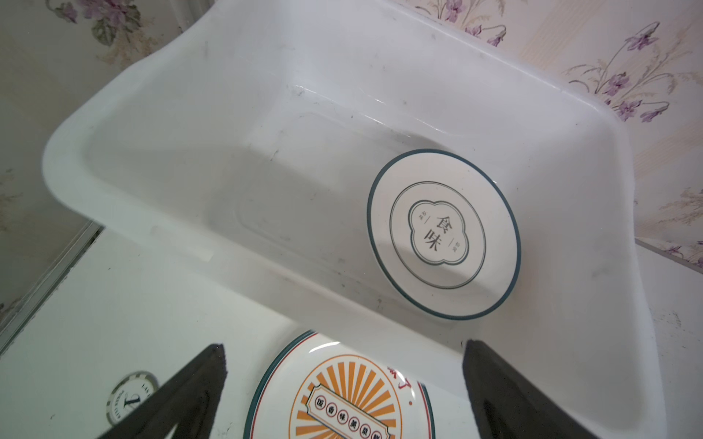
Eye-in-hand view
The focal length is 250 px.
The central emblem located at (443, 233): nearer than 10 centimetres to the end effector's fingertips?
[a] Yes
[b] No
b
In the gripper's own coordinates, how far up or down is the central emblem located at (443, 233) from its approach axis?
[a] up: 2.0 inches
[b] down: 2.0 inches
b
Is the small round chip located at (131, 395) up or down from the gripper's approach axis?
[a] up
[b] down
b
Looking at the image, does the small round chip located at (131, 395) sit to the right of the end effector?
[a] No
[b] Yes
a
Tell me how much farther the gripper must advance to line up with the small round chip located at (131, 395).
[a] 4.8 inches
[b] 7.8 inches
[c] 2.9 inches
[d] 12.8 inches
c
